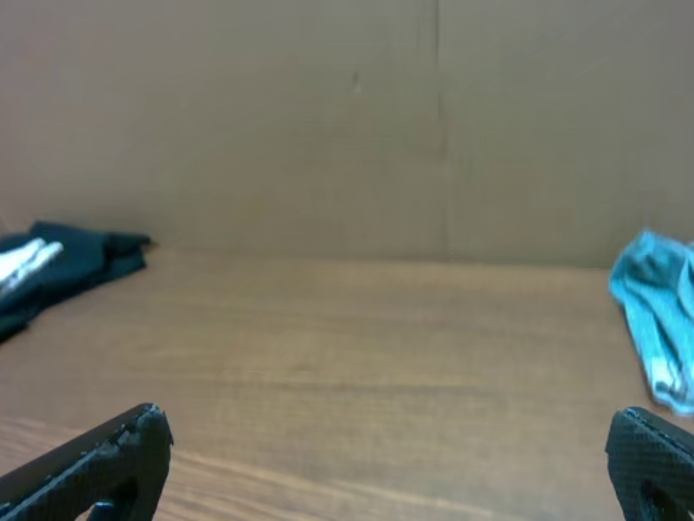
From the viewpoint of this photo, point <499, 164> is five hundred sixty-two millimetres away.
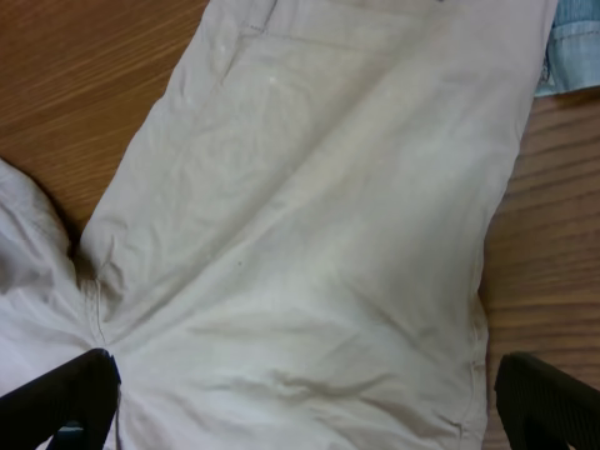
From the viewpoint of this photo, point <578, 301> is two hundred twenty-eight millimetres away.
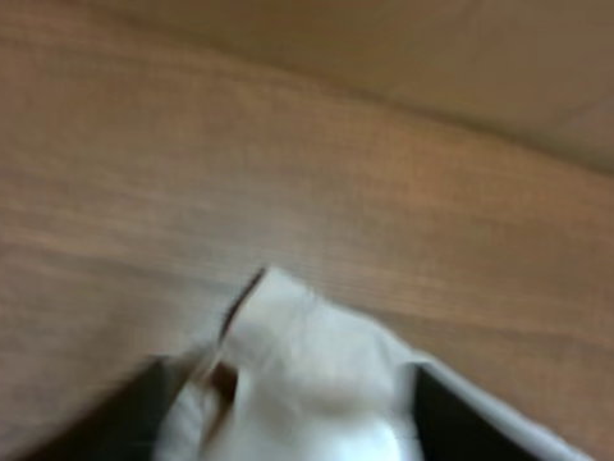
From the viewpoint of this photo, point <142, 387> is eighty millimetres away.
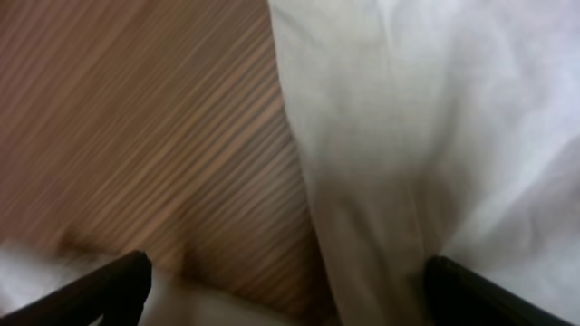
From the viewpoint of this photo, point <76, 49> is one hundred forty-four millimetres away.
